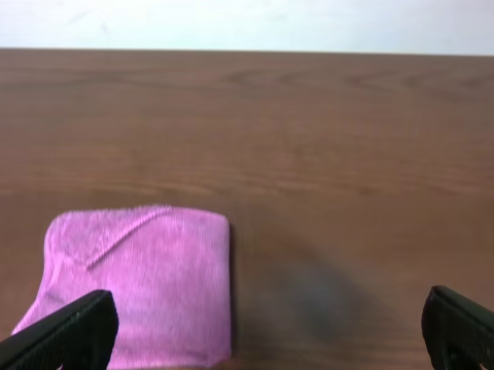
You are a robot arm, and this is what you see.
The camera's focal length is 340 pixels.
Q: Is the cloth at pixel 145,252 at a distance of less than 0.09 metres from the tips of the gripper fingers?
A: No.
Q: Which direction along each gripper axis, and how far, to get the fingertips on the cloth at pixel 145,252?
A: 0.098 metres to the left, 0.098 metres down, 0.152 metres forward.
